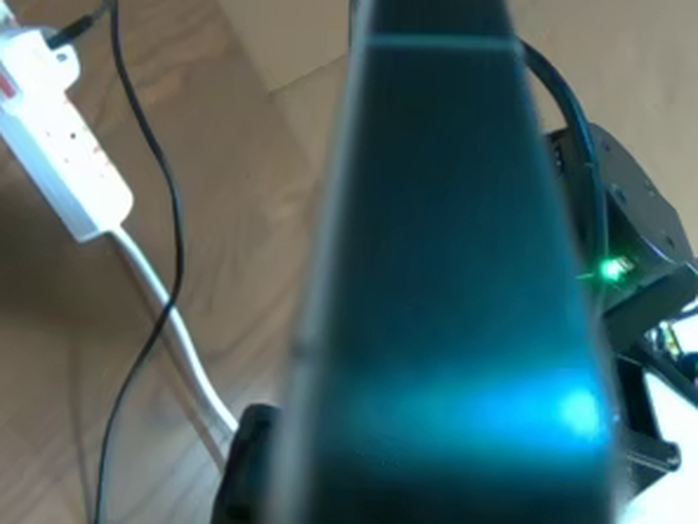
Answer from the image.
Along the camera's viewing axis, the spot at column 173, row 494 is 57.4cm out.
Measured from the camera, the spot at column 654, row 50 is 80.8cm away.
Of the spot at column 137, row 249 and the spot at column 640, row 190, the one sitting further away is the spot at column 137, row 249.
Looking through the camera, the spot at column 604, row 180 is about 23.7cm away.
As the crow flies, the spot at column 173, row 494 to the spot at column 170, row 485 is 0.7cm.
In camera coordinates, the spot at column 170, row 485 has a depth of 57.5cm.
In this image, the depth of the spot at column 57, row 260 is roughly 55.6cm.
